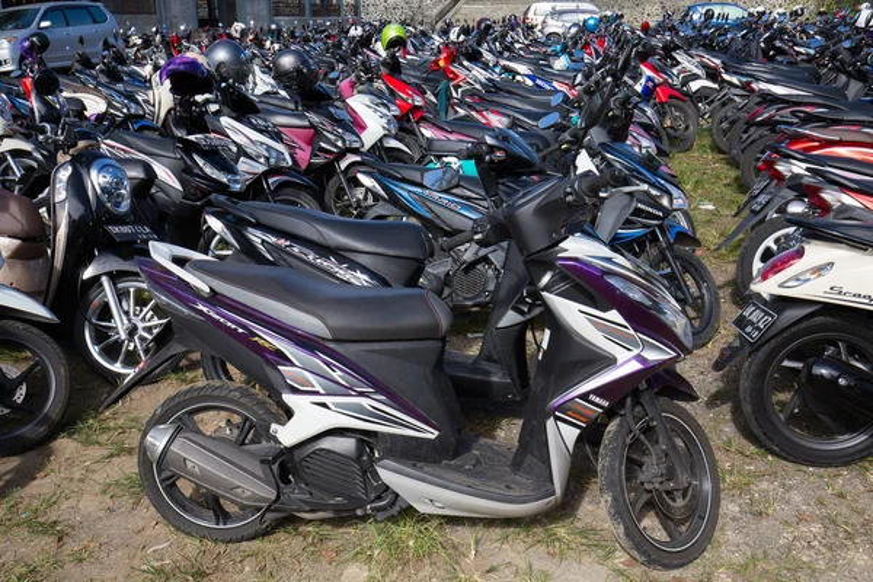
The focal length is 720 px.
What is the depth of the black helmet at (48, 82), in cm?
482.4
